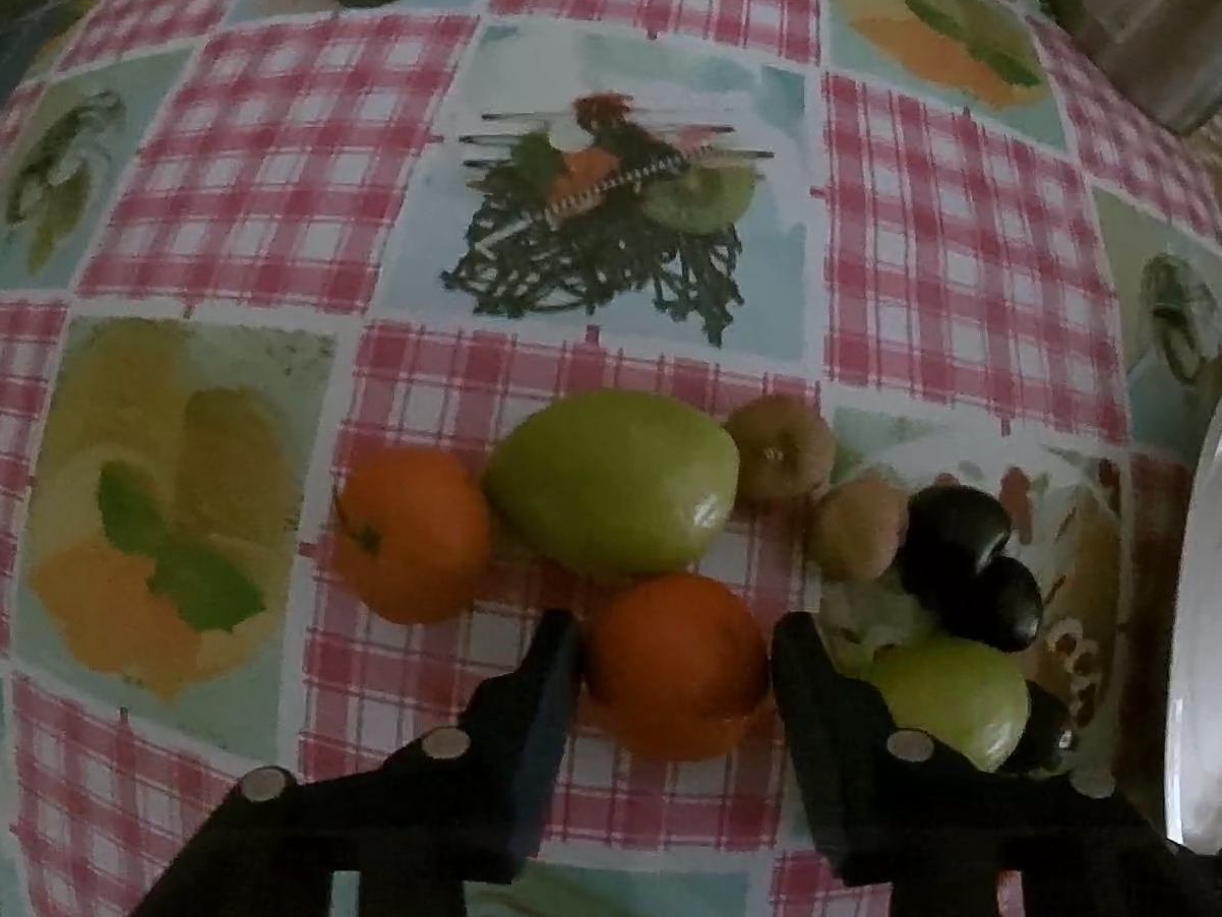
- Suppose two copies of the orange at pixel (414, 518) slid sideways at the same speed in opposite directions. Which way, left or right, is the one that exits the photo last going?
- Right
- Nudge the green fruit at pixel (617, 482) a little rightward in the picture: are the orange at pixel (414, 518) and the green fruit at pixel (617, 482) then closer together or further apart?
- Further apart
